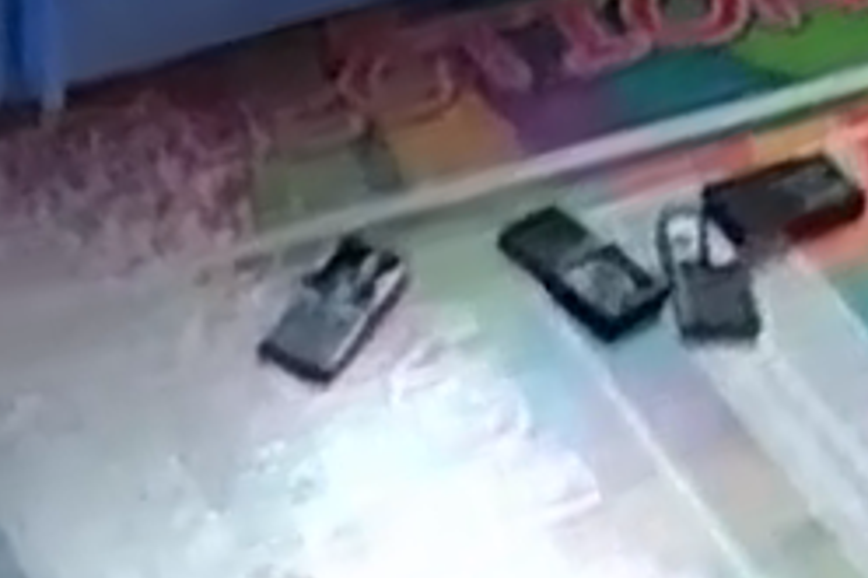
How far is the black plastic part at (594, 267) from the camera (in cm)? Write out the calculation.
Edge pixels: (515, 218), (650, 326)
Physical span ≈ 2.8 cm
Span in the image = √((650 − 515)² + (326 − 218)²) = 173 px
Focal length ≈ 2440 px
Distance from the camera = focal length × physical span ÷ span in the image = 2440 × 2.8 ÷ 173 = 39.5 cm
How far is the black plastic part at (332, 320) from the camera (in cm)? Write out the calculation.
Edge pixels: (382, 244), (291, 378)
Physical span ≈ 2.6 cm
Span in the image = √((382 − 291)² + (378 − 244)²) = 162 px
Distance from the camera = focal length × physical span ÷ span in the image = 2440 × 2.6 ÷ 162 = 39.2 cm
